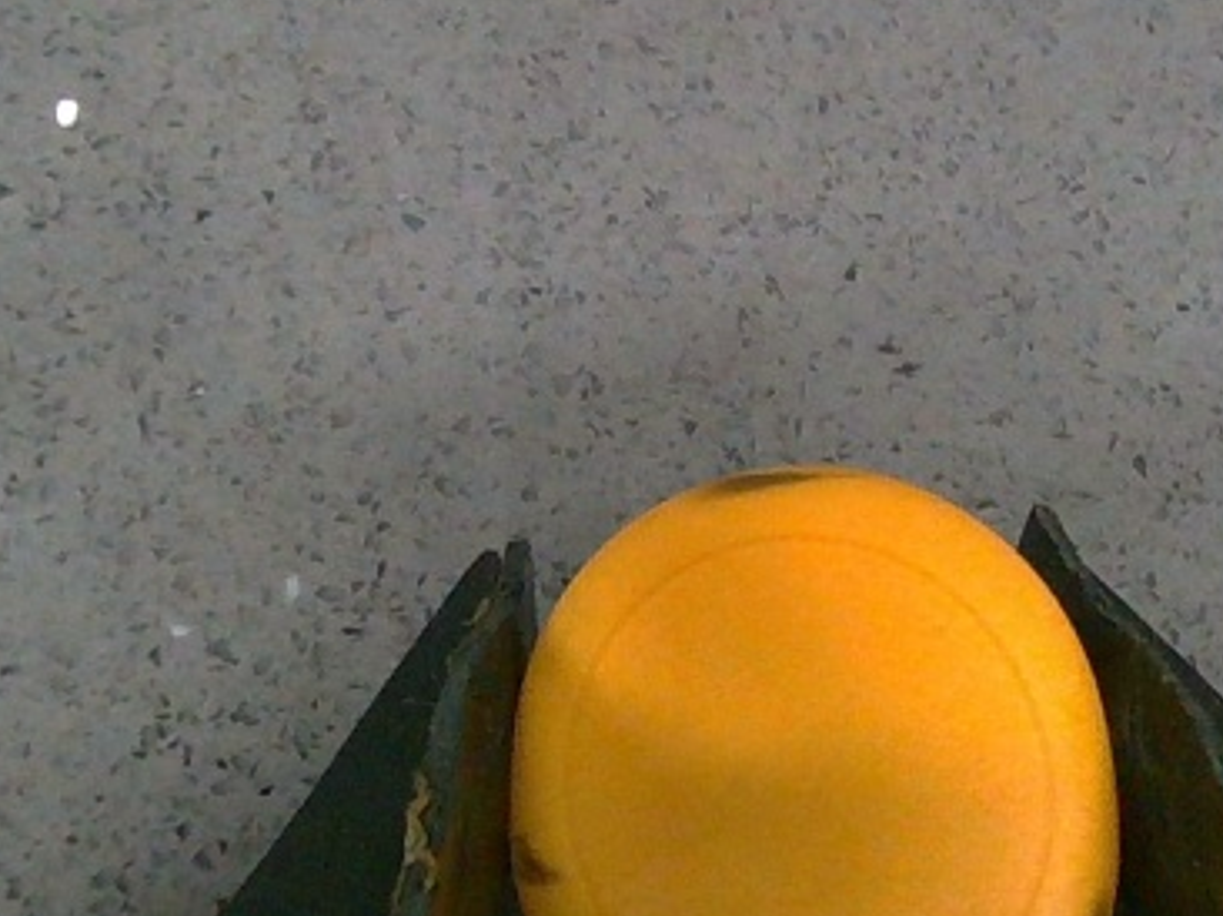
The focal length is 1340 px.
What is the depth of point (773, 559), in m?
0.082
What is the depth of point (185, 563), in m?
0.178
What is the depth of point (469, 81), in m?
0.217
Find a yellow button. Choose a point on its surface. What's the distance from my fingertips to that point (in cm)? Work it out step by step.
Where the fingertips would meet: pixel (747, 575), depth ≈ 10.2 cm
Yellow button: pixel (813, 767), depth ≈ 7.7 cm
Ahead = object depth - fingertip depth = 7.7 - 10.2 = -2.5 cm
Right of the fingertips ≈ 0.2 cm
Down from the fingertips ≈ 0.6 cm
Straight-line distance = √(ahead² + right² + down²) = √((-2.5)² + 0.2² + 0.6²) = 2.6 cm
